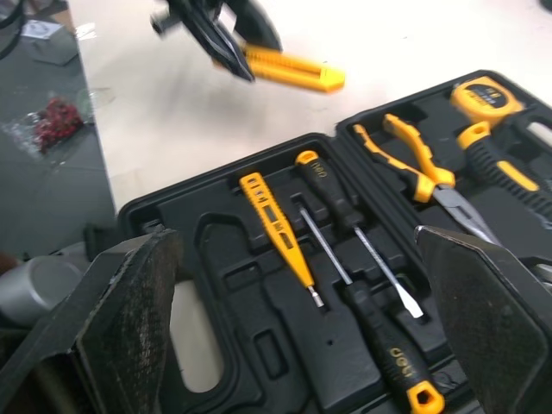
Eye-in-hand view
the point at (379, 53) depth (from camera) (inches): 16.5
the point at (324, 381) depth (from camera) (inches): 7.8
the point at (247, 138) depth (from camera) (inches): 13.6
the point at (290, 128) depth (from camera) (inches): 13.7
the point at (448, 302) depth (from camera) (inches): 3.3
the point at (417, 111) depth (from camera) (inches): 12.7
